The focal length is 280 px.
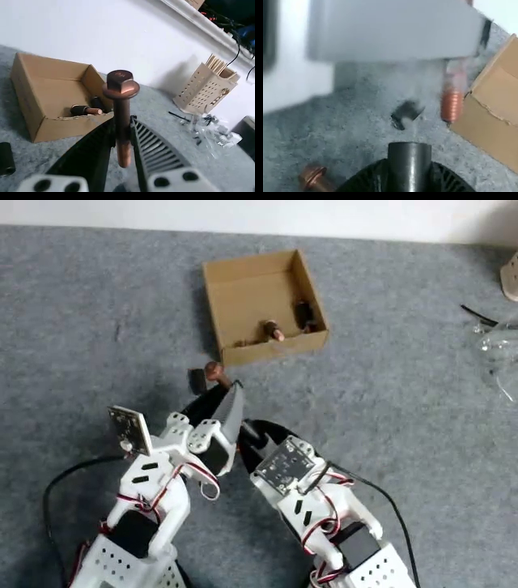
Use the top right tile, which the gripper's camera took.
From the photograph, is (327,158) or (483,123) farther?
(483,123)

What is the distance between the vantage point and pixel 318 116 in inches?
9.72

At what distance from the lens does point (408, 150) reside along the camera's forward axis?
0.119m

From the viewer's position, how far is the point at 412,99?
0.289 metres

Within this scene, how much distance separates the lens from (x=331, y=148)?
0.228 metres

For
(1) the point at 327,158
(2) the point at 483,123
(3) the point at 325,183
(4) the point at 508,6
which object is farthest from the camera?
(4) the point at 508,6

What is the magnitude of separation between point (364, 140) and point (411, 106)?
6.3 cm

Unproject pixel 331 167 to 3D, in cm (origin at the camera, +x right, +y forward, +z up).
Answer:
(-4.4, 21.7, -5.3)

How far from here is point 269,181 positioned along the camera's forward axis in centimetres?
20.0

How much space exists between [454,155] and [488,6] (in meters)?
0.323

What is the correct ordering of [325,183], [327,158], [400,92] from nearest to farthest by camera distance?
1. [325,183]
2. [327,158]
3. [400,92]

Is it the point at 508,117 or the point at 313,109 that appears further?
the point at 508,117

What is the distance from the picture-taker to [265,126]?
0.230 metres

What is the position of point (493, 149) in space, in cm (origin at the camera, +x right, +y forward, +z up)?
(9.4, 25.1, -4.9)

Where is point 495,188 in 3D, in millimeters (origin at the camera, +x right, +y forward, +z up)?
(90, 234, -80)

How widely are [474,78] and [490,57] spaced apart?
0.066 metres

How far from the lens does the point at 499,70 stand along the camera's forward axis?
1.195 feet

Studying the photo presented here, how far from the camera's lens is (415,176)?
0.379 ft

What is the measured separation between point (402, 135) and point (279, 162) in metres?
0.099

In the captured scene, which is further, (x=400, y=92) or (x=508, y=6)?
(x=508, y=6)

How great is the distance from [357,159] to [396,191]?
0.115 m

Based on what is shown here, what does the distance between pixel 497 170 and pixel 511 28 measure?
291mm

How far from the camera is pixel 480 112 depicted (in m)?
0.238
